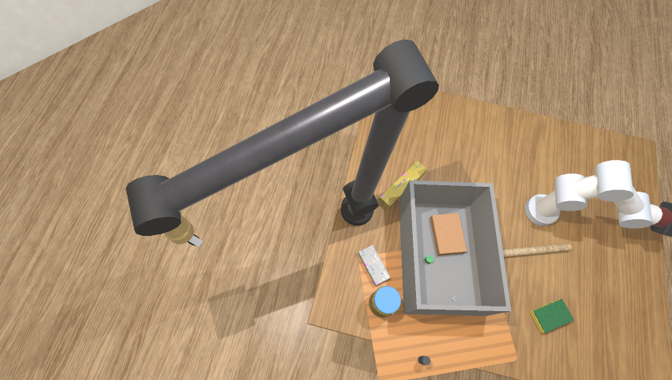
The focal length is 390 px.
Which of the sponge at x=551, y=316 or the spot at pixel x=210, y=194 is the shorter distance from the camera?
the spot at pixel x=210, y=194
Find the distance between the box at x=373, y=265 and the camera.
1.24 m
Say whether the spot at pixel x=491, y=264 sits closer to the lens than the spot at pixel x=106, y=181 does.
yes
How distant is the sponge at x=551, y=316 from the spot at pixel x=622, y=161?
0.50 m
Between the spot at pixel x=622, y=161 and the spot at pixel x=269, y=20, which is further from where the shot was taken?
the spot at pixel x=269, y=20
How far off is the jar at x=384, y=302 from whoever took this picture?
1.12 m
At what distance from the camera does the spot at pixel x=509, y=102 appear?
2.48 m
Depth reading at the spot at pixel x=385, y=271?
1.24 m
